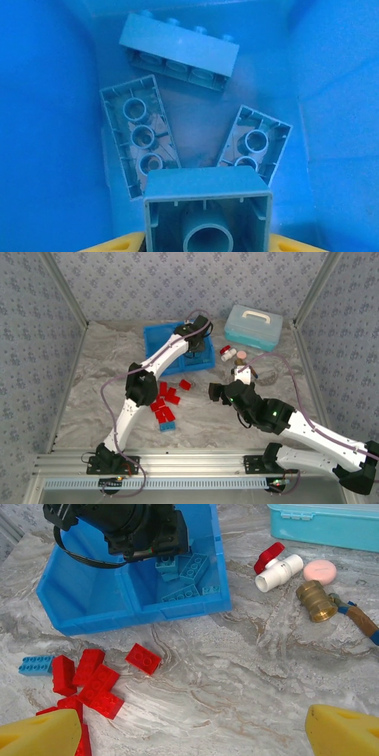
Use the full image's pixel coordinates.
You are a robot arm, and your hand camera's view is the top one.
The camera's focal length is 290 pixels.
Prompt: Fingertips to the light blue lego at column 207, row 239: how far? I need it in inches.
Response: 0.6 inches

